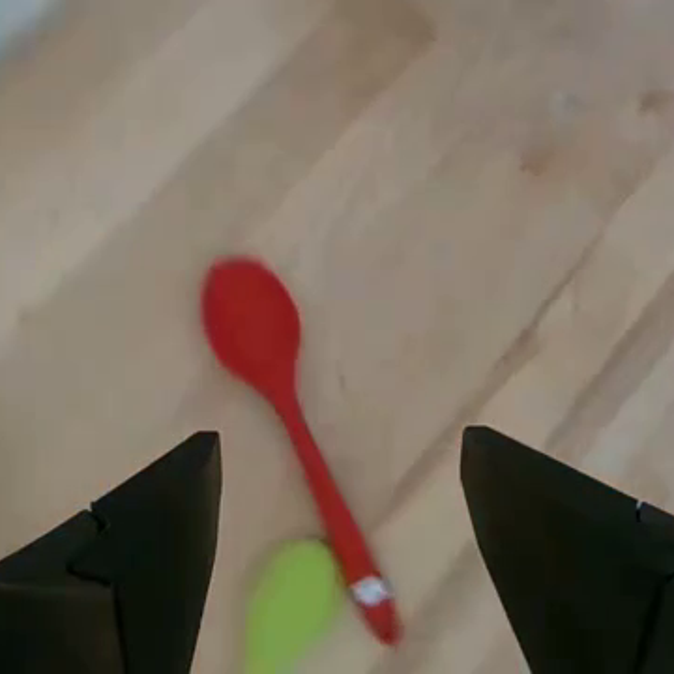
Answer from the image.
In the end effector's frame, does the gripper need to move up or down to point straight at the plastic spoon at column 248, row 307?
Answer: Down
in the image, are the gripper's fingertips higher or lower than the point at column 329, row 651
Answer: Higher
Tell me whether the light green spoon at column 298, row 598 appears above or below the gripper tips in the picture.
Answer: Below
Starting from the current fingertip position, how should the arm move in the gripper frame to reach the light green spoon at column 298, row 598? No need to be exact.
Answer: 0 cm to the left, 16 cm down, 13 cm forward
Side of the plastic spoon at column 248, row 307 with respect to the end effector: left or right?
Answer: Left
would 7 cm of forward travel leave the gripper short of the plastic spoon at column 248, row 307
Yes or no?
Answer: Yes
